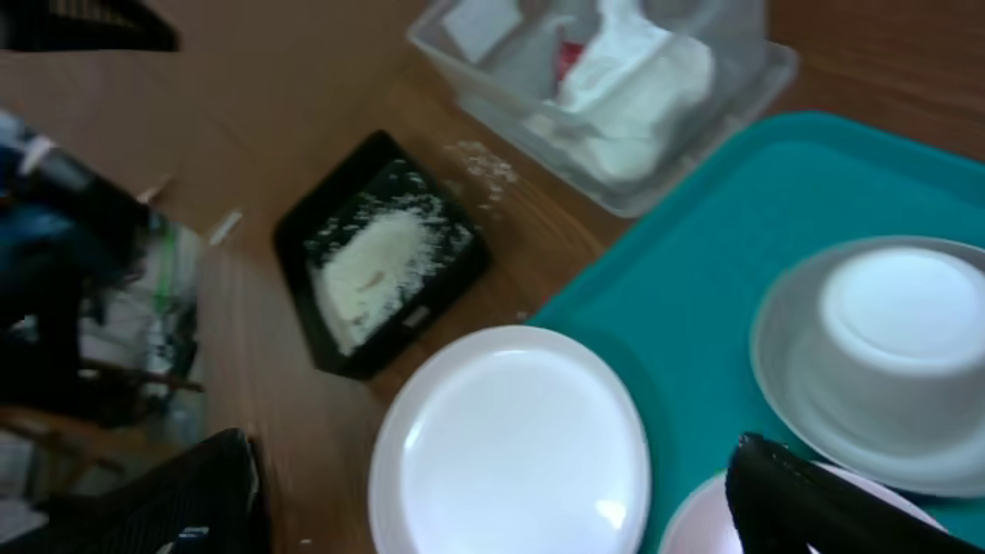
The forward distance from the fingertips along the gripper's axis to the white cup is 0.085 meters.
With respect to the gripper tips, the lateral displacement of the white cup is 0.155 meters to the right.
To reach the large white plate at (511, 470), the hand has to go right.
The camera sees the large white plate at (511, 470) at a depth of 0.324 meters.
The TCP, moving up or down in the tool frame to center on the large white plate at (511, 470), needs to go 0.179 meters down.
